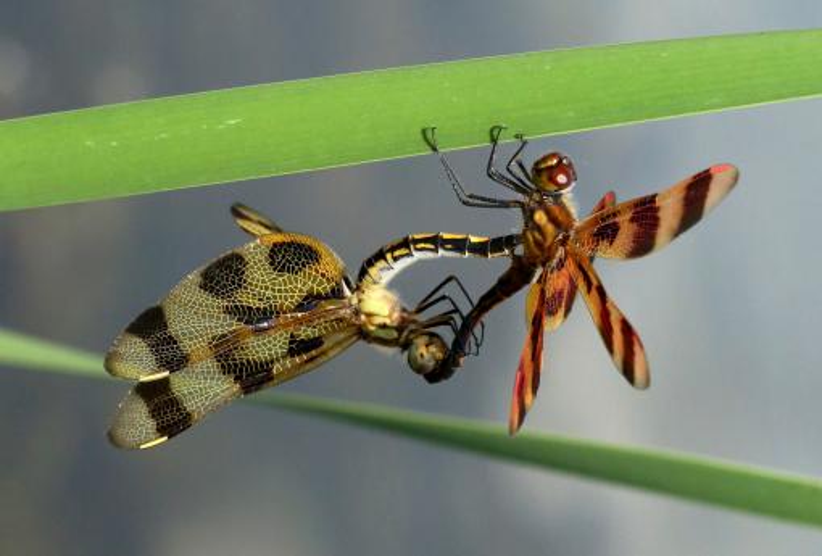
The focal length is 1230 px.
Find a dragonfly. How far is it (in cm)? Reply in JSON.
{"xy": [276, 323], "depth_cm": 14.7}
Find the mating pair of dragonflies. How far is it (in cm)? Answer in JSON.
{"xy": [332, 310], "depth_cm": 14.7}
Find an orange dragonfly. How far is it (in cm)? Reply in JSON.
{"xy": [576, 255], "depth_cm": 13.7}
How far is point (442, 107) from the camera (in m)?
0.116
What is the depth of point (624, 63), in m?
0.117
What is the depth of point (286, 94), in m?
0.116
